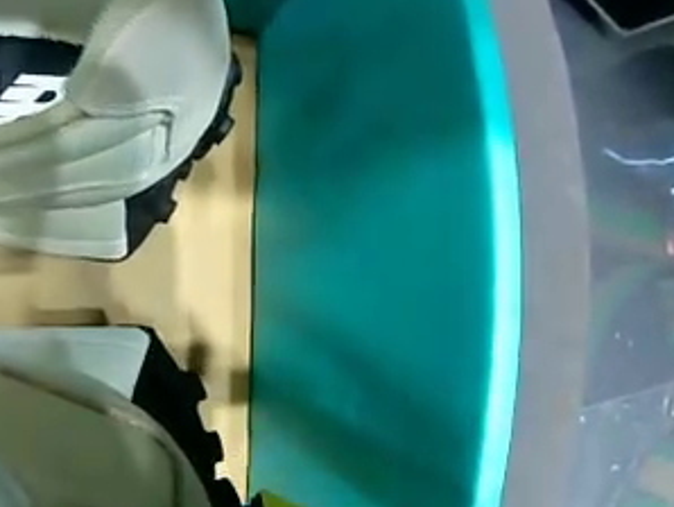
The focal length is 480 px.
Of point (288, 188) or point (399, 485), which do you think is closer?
point (399, 485)

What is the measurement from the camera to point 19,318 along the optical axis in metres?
0.16

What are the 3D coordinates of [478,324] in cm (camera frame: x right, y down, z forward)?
(2.9, 1.3, 9.3)

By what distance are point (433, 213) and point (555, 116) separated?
0.31 m

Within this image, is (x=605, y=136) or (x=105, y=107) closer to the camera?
(x=105, y=107)

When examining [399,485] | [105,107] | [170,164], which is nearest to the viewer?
[105,107]

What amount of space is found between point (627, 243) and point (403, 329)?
40.0 centimetres

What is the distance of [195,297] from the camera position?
0.632 ft

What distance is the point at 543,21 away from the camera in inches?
14.47

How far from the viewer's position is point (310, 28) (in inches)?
6.56

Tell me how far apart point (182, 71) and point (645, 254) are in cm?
49.6

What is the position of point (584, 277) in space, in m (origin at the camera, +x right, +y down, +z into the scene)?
(0.203, 0.012, 0.353)

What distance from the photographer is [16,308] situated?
0.510 ft

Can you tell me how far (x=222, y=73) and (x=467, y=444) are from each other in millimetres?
104

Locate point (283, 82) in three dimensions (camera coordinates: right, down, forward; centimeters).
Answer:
(-1.9, -7.1, 18.8)

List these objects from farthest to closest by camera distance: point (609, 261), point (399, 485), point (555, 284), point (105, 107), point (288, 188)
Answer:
point (609, 261), point (555, 284), point (288, 188), point (399, 485), point (105, 107)

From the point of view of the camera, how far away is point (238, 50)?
0.21 meters

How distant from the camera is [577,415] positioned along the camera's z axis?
345 millimetres

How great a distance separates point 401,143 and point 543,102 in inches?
11.27

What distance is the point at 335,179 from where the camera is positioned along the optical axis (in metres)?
0.15

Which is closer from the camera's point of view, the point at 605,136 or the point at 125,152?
the point at 125,152

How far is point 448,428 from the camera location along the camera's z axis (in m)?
0.10

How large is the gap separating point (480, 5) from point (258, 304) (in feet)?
0.47
